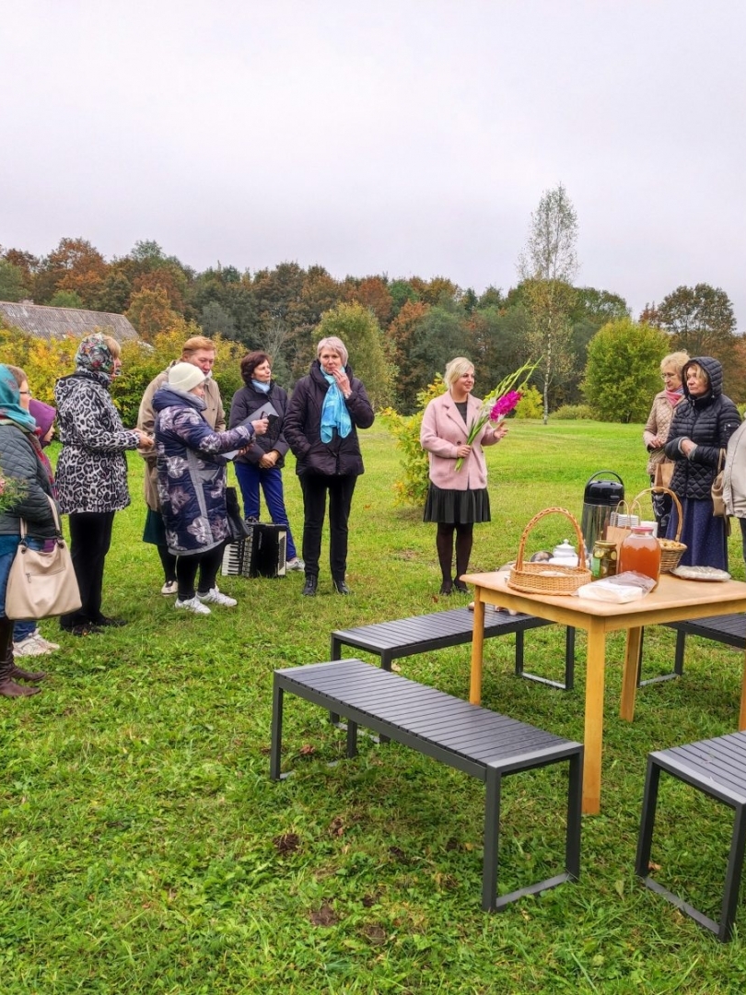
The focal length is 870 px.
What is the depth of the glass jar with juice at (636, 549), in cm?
417.2
